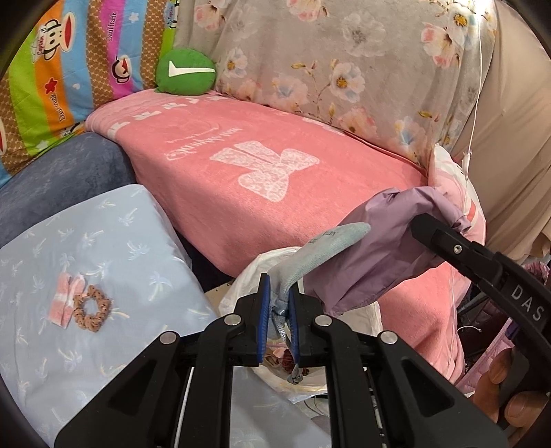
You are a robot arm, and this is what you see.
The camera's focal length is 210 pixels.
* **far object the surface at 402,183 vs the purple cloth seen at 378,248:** surface at 402,183
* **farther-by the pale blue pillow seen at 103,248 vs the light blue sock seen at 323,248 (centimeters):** 16.8
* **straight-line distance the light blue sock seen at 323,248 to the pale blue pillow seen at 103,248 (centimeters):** 39.1
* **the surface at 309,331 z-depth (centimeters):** 7.5
